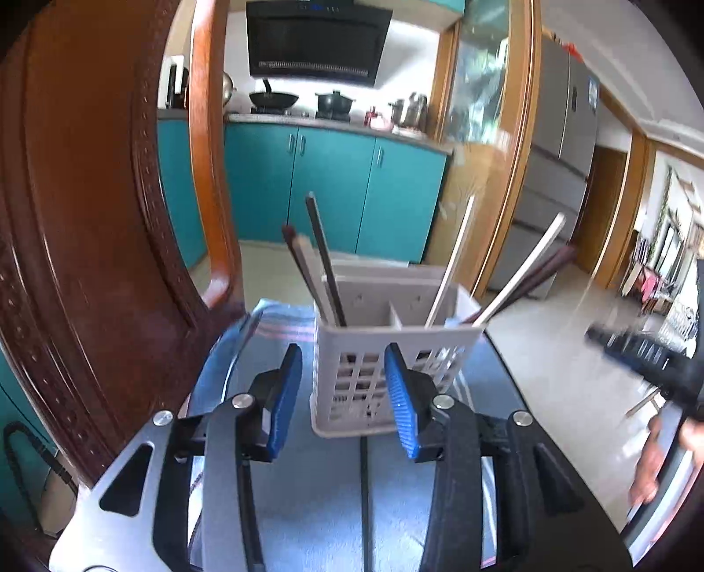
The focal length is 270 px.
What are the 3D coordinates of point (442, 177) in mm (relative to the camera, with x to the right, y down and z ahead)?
(594, -618, 1412)

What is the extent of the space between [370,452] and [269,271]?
1.27 meters

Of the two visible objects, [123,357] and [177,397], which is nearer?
[123,357]

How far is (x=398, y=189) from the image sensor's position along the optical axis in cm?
145.0

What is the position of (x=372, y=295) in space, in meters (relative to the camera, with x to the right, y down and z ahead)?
(0.029, 0.010, 0.238)

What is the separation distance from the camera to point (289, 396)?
0.09 metres

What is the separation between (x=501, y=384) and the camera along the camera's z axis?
0.33 m

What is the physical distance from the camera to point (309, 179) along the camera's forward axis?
1428mm

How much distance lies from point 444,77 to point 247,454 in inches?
85.02

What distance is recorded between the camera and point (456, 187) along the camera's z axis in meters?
1.31

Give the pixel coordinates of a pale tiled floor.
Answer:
(572, 374)

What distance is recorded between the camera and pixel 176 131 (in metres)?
0.82

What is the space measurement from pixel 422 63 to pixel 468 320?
7.024 ft

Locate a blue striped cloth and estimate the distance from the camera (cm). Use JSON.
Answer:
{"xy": [286, 320], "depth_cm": 39.5}

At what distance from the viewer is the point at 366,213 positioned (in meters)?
1.53

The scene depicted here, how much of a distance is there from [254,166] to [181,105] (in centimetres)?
57.3

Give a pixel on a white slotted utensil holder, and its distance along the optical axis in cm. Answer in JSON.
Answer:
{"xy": [370, 339], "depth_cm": 17.9}

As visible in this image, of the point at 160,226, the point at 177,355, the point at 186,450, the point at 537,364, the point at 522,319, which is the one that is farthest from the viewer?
the point at 522,319

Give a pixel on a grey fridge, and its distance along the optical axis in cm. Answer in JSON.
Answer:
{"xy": [554, 175], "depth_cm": 118.1}

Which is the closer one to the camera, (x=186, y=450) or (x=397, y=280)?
(x=186, y=450)

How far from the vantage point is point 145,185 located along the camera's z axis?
15.2 cm
